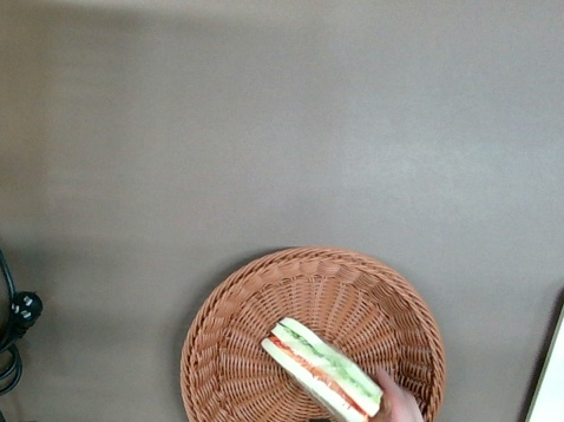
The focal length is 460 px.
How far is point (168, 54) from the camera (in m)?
0.505
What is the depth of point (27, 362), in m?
0.568
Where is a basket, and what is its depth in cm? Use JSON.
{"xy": [240, 387], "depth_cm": 55.7}
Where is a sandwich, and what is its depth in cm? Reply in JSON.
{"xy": [323, 371], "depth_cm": 47.9}
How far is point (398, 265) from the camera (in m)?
0.540
